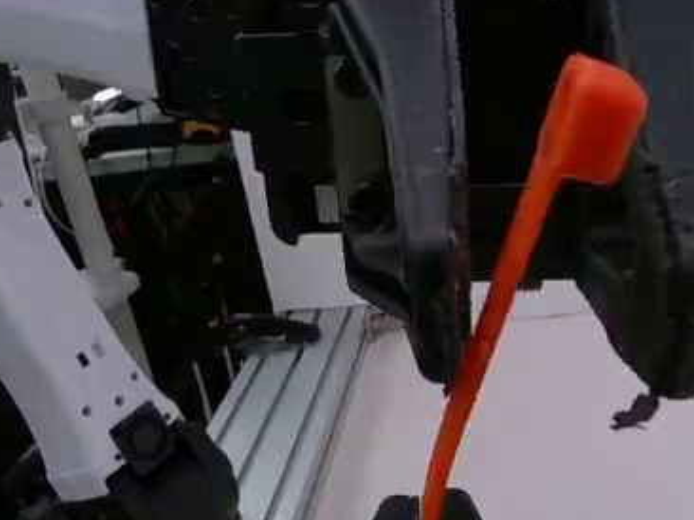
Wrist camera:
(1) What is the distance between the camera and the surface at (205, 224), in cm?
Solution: Estimated at 190.1 centimetres.
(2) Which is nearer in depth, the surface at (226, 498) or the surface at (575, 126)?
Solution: The surface at (575, 126) is nearer.
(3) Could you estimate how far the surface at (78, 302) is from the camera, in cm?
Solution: The camera is 41.8 centimetres from the surface at (78, 302).
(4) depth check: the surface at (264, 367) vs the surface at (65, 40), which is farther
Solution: The surface at (264, 367) is further away.
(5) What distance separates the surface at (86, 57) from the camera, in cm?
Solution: About 27.9 centimetres from the camera.
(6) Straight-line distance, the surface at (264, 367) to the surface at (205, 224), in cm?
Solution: The distance is about 113.5 centimetres.
